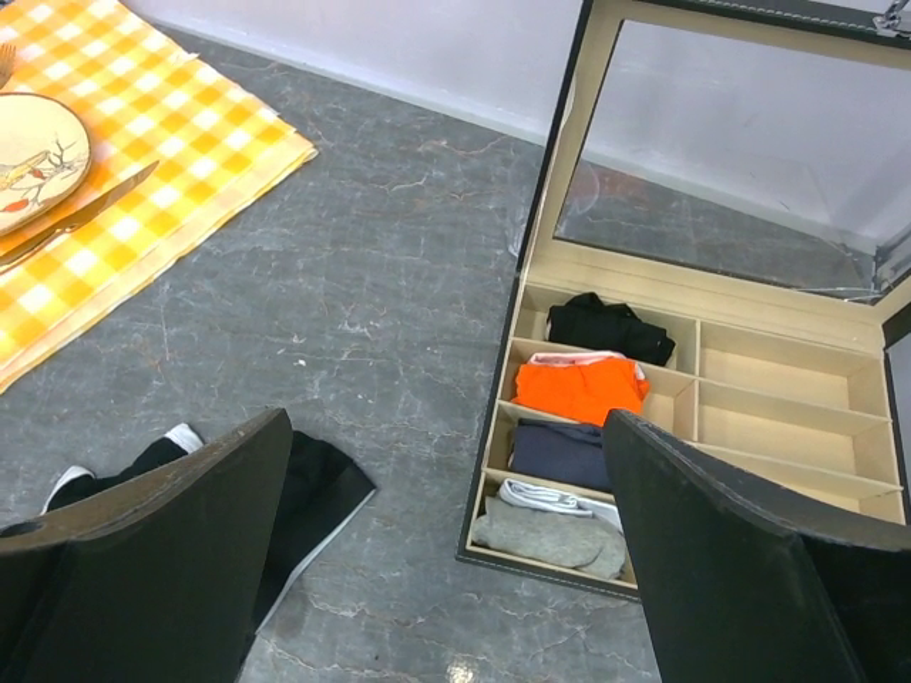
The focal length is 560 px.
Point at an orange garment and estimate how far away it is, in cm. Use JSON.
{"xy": [574, 392], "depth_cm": 44.9}
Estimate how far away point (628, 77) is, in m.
0.571
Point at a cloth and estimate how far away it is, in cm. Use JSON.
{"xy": [587, 323], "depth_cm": 48.2}
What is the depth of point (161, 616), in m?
0.083
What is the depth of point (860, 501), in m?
0.466
